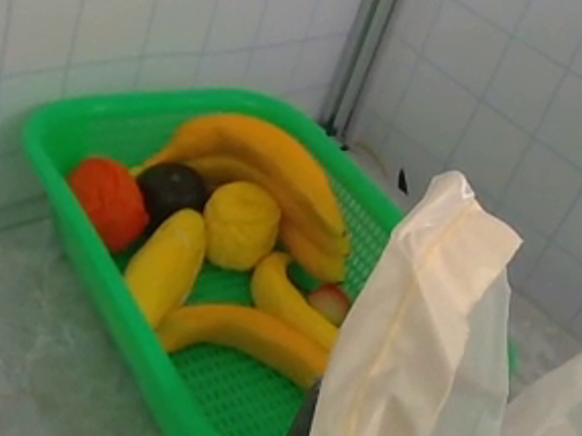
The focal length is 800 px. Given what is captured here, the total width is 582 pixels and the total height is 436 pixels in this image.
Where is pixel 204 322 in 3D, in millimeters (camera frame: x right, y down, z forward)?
(-64, 77, 608)

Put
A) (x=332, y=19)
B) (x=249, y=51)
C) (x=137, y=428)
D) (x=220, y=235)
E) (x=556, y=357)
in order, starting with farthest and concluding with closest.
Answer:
(x=332, y=19) > (x=249, y=51) > (x=556, y=357) > (x=220, y=235) > (x=137, y=428)

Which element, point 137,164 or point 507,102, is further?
point 507,102

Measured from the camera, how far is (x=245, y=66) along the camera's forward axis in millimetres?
825

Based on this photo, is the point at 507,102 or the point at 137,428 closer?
the point at 137,428

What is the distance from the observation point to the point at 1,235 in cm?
66.0

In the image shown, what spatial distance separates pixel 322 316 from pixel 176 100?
23.4 centimetres

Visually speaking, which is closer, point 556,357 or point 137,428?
point 137,428

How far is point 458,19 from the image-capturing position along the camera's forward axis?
0.85 metres

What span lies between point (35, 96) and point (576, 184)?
0.53 metres

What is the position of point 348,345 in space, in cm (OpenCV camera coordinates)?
(0.6, 1.4, 8.8)

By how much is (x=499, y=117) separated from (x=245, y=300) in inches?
14.40

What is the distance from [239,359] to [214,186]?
165 mm

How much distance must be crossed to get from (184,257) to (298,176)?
111mm

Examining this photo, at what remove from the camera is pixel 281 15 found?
32.04 inches

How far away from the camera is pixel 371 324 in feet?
0.29

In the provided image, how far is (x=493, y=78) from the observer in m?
0.84

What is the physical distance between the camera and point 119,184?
25.21 inches

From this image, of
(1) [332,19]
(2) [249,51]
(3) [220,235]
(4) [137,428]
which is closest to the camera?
(4) [137,428]

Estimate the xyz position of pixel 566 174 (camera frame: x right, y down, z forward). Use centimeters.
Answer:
(28.7, -4.5, 81.5)

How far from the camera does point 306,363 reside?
599 millimetres

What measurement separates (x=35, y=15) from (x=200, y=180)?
0.622ft

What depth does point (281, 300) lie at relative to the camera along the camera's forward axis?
64.2 cm
